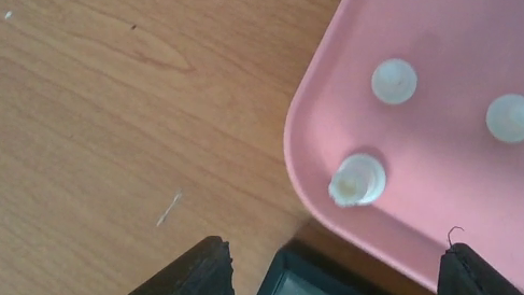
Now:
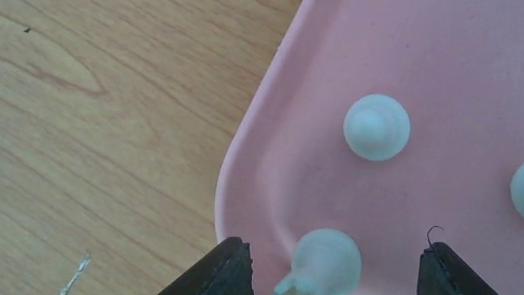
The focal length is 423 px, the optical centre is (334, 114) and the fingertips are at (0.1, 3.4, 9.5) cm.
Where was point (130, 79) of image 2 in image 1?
[213, 59]
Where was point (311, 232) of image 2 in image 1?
[350, 156]
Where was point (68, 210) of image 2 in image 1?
[165, 158]
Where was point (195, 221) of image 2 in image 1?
[263, 159]
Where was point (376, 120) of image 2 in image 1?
[394, 74]
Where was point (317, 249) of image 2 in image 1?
[354, 167]
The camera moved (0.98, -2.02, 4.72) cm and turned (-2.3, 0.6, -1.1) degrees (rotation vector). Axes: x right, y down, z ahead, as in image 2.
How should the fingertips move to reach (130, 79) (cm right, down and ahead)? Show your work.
Match in image 1: (213, 59)
Lens distortion: small
Corrected for the turn = (213, 59) rotated by (2.3, -0.6, 1.1) degrees = (209, 39)
Parallax in x = 209 - 130 = 79 px
Pixels from centre = 209 - 334 = -125 px
Depth = (focal length · move right - pixels from centre · move ahead) / parallax = (423 · 0.98 - (-125) · 4.72) / 79 = (414.54 - (-590)) / 79 = 1004.54 / 79 = 12.7 cm
Right of the camera = (x - centre x) · depth / focal length = (130 - 334) · 12.7 / 423 = -6.1 cm
Down from the camera = (y - centre y) · depth / focal length = (79 - 114) · 12.7 / 423 = -1.1 cm
Offset = (right, down, depth) - fingertips = (-6.1, -1.1, 12.7) - (0.1, 3.4, 9.5) = (-6.2, -4.5, 3.2) cm
Would closing now pinch that exact spot? no
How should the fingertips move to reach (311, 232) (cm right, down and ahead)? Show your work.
Match in image 1: (350, 156)
Lens distortion: small
Corrected for the turn = (350, 156) rotated by (2.3, -0.6, 1.1) degrees = (345, 139)
Parallax in y = 139 - 232 = -93 px
Pixels from centre = 139 - 114 = 25 px
Depth = (focal length · move down - pixels from centre · move ahead) / parallax = (423 · (-2.02) - 25 · 4.72) / (-93) = (-854.46 - 118) / (-93) = -972.46 / (-93) = 10.5 cm
Right of the camera = (x - centre x) · depth / focal length = (311 - 334) · 10.5 / 423 = -0.6 cm
Down from the camera = (y - centre y) · depth / focal length = (232 - 114) · 10.5 / 423 = 2.9 cm
Offset = (right, down, depth) - fingertips = (-0.6, 2.9, 10.5) - (0.1, 3.4, 9.5) = (-0.7, -0.5, 1.0) cm
Would closing now pinch that exact spot? maybe
